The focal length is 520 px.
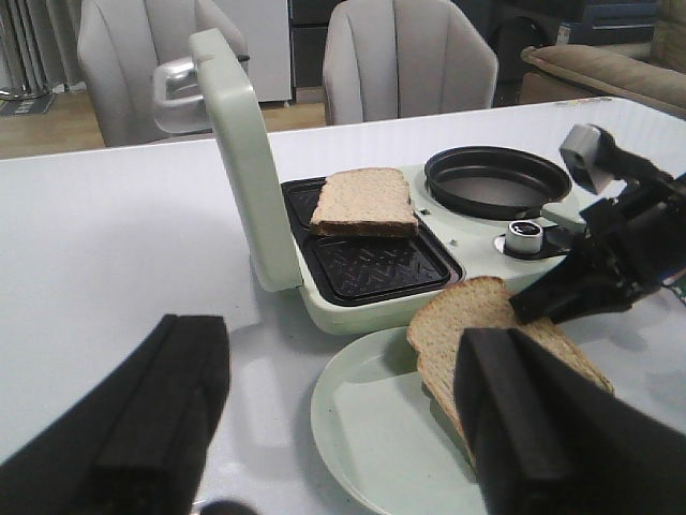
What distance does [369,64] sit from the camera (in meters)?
1.41

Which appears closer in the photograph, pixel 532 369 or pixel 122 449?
pixel 122 449

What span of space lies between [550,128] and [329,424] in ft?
2.53

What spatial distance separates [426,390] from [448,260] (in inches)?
4.97

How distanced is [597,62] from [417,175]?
52.26 inches

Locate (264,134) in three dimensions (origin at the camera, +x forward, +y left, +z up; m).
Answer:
(0.336, 0.051, 0.063)

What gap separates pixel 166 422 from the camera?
7.7 centimetres

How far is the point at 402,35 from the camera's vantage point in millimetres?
1431

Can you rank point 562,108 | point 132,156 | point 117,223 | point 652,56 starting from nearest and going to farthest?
point 117,223
point 132,156
point 562,108
point 652,56

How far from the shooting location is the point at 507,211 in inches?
21.59

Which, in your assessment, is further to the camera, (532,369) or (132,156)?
(132,156)

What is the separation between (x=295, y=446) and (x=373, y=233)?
218mm

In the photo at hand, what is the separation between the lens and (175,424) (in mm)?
77

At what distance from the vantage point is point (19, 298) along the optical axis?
535 mm

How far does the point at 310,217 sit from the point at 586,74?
57.16 inches

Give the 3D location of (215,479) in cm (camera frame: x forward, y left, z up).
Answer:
(36.7, 8.9, -17.0)

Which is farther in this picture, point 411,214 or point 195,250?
point 195,250

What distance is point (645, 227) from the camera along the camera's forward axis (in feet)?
1.18

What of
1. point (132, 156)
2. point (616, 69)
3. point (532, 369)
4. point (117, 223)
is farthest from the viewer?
point (616, 69)

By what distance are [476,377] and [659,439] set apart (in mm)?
33

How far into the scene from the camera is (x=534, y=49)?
188.6 centimetres

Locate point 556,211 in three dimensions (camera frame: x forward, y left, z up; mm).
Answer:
(501, -202, 21)

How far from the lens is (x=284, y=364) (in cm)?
45.5
